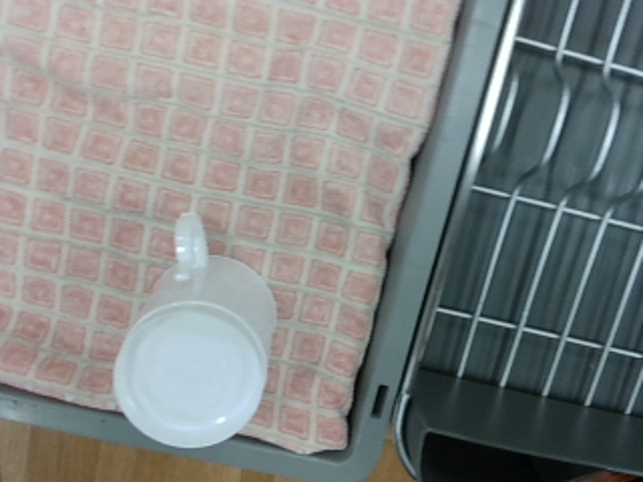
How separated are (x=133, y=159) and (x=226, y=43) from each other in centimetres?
8.0

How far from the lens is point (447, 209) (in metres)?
0.318

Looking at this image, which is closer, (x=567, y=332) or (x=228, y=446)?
(x=228, y=446)

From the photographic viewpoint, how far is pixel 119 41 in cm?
32.3

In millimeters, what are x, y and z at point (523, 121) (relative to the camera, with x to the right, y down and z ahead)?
(123, -76, 397)

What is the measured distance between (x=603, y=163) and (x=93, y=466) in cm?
42.9

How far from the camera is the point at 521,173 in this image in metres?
0.404

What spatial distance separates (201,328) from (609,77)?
11.81 inches

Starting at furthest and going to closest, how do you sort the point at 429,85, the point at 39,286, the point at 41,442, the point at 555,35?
the point at 41,442, the point at 555,35, the point at 39,286, the point at 429,85

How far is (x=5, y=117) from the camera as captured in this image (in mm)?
333

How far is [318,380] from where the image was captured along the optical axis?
0.352 meters

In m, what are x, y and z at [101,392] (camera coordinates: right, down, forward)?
(-0.126, 0.084, 0.339)

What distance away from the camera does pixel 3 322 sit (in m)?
0.350

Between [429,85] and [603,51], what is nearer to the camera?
[429,85]

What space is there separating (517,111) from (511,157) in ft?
0.096

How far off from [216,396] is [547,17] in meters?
0.299

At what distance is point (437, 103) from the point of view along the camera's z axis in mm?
321

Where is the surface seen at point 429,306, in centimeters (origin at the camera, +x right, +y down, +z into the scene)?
(5.2, 3.5, 32.8)

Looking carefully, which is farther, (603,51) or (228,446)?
(603,51)

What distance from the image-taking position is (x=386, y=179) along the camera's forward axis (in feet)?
1.106

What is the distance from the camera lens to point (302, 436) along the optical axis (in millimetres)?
347

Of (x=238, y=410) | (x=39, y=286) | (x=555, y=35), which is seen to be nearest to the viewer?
(x=238, y=410)

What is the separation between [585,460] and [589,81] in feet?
0.755
